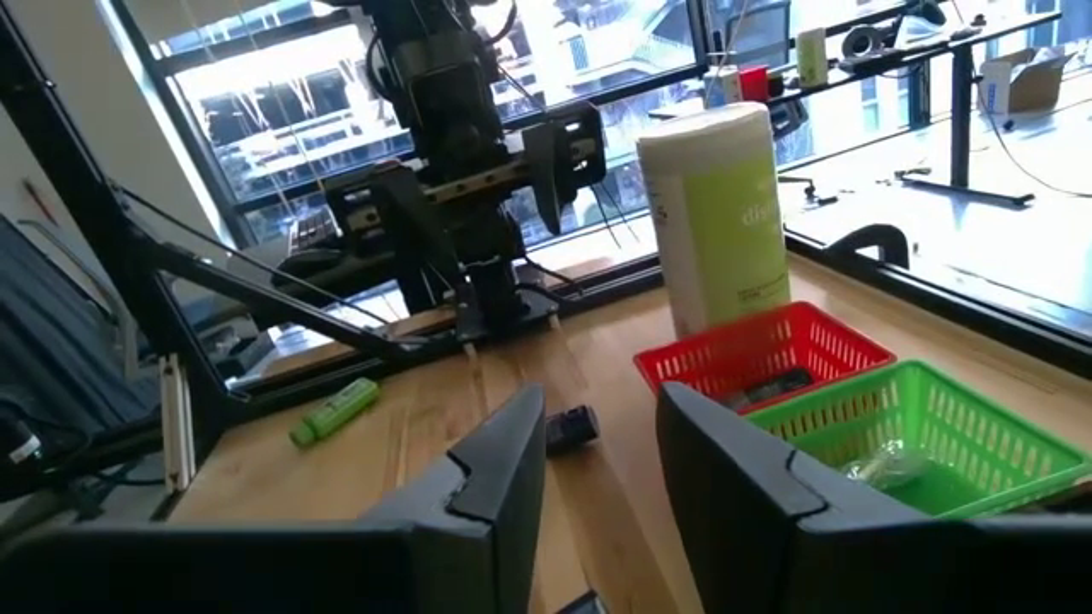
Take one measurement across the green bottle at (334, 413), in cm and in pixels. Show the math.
True span ≈ 9.9 cm
Edges: (295, 443), (375, 383)
Span in the image = √((375 − 295)² + (443 − 383)²) = 100 px
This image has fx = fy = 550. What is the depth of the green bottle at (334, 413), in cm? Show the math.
Depth = focal length × true span / span in the image = 550 × 9.9 / 100 = 54.5 cm
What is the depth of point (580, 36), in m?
3.327
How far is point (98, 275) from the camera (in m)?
2.443
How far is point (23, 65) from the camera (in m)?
0.487
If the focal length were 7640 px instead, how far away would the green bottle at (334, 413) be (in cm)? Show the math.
Depth = focal length × true span / span in the image = 7640 × 9.9 / 100 = 756.4 cm
